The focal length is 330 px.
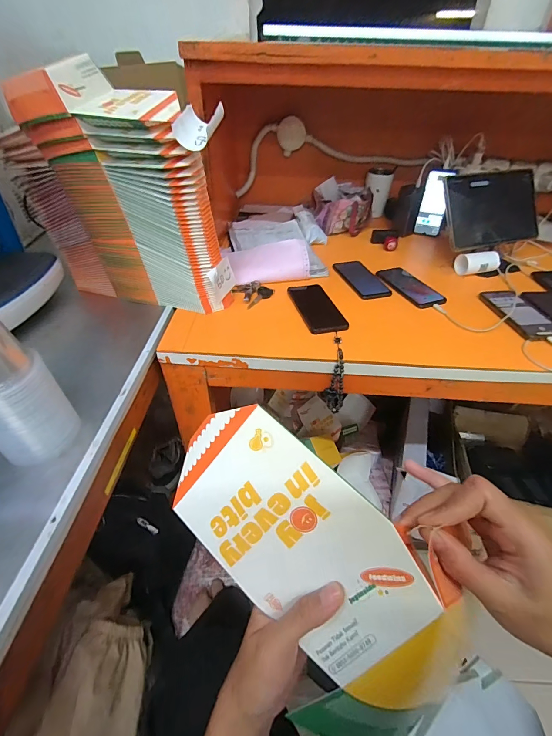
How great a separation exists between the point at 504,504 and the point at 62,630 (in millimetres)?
698

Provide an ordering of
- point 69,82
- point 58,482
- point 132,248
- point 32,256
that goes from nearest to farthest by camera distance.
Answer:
point 58,482 < point 69,82 < point 132,248 < point 32,256

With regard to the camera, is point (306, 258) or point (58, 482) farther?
point (306, 258)

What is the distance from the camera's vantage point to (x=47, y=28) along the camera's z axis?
831 mm

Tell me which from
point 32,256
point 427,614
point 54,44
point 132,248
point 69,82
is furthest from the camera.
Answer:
point 54,44

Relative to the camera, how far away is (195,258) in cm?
59.1

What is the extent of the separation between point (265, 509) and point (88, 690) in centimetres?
50.2

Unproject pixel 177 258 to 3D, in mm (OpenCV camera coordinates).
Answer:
(-173, -193, 587)

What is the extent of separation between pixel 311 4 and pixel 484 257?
939mm

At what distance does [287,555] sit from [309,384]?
1.347ft

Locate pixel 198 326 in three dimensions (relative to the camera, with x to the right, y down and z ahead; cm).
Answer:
(-14.5, -7.7, 62.7)

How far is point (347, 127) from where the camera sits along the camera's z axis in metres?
1.005

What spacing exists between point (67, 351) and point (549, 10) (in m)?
1.350

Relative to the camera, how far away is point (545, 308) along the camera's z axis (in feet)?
2.366

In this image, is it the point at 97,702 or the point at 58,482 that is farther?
the point at 97,702

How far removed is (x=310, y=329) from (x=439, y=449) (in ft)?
2.501

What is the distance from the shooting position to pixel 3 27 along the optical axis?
0.790 m

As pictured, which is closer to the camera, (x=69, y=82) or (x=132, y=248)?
(x=69, y=82)

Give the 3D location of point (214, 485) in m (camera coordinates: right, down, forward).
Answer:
(-0.041, 0.079, 0.226)

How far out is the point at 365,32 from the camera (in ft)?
1.924

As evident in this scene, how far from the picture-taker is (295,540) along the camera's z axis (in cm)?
21.7

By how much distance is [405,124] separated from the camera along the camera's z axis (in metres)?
0.979

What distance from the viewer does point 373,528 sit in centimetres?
20.3
